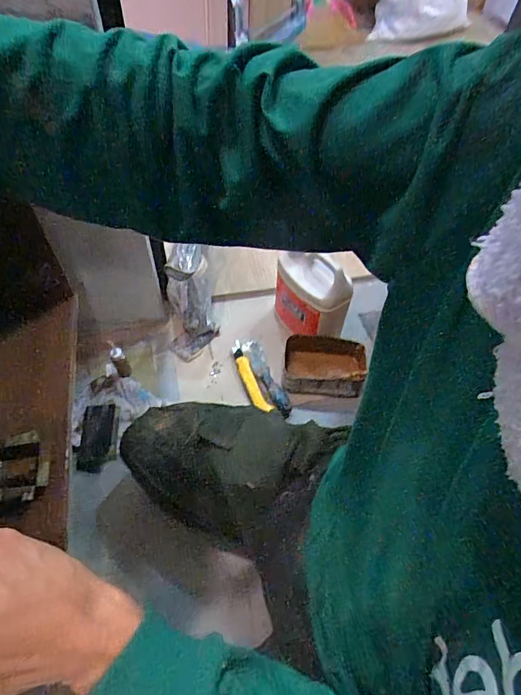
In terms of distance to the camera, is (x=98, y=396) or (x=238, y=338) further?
(x=238, y=338)

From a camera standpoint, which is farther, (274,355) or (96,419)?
(274,355)

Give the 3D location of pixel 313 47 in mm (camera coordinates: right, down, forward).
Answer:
(251, -1406, 2044)

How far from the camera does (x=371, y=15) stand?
85.70 inches

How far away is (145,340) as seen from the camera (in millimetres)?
1059

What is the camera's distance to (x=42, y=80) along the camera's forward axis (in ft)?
0.831

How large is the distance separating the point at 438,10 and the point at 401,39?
0.219 meters

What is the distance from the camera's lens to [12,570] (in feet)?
0.724

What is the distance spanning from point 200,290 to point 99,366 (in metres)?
0.301

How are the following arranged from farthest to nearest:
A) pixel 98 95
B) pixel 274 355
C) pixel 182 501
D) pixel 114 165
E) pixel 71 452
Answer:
pixel 274 355 → pixel 71 452 → pixel 182 501 → pixel 114 165 → pixel 98 95

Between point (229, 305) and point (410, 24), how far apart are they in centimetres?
201.3

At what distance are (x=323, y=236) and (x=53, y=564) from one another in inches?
11.33

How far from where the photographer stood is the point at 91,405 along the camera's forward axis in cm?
92.8

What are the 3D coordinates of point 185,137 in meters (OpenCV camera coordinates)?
(-0.052, -0.145, 0.301)

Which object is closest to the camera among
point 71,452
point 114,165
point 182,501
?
point 114,165

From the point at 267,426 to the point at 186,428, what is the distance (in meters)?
0.121

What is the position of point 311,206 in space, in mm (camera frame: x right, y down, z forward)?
(39, -108, 333)

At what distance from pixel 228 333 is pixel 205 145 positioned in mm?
760

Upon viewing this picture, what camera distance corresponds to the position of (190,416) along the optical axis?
66.8 centimetres

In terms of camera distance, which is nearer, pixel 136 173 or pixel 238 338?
pixel 136 173

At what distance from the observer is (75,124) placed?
278 millimetres

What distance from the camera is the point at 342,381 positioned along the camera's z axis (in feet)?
3.095

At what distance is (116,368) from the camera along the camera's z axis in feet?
3.228
